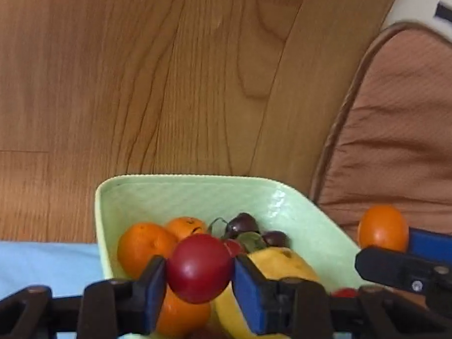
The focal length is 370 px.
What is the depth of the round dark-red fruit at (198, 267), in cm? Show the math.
Real span ≈ 2.9 cm
Endpoints: (187, 302), (210, 235)
Span in the image = √((210 − 187)² + (302 − 235)²) = 71 px
Distance from the camera = focal length × real span / span in the image = 370 × 2.9 / 71 = 15.1 cm
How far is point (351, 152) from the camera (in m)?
0.332
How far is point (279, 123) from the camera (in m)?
0.317
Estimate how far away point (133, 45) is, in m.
0.244
